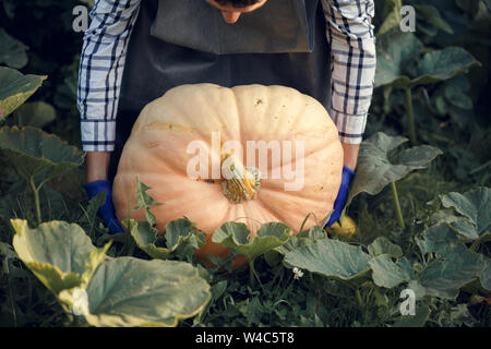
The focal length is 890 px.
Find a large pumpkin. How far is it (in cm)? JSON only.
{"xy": [227, 189], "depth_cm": 223.8}
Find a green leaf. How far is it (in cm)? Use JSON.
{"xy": [145, 292], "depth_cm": 191.9}
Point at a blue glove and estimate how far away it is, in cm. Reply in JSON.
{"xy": [342, 195], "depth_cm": 241.3}
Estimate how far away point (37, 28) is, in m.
2.98
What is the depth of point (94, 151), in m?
2.38
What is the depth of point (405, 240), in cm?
243.2
